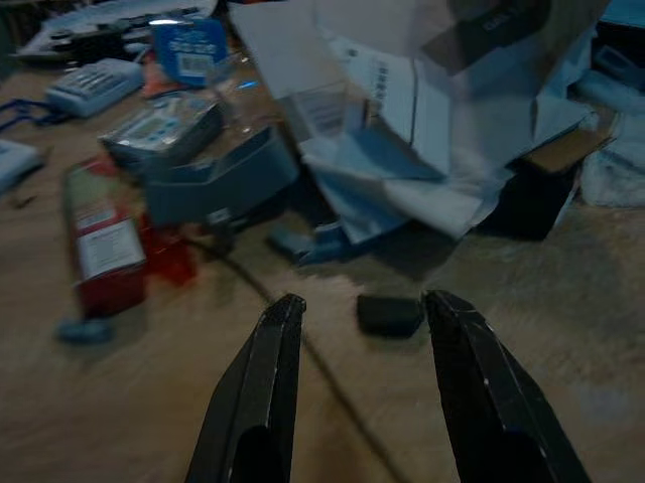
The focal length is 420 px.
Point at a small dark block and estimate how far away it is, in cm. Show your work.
Location: (390, 315)
Edges: (388, 337), (391, 297)
Span in the image = sqrt((391 - 388)^2 + (337 - 297)^2) = 40 px
True span: about 1.9 cm
Depth = focal length * true span / span in the image = 420 * 1.9 / 40 = 19.9 cm
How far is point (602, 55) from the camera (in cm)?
30.0
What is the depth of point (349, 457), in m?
0.163
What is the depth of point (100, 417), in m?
0.185
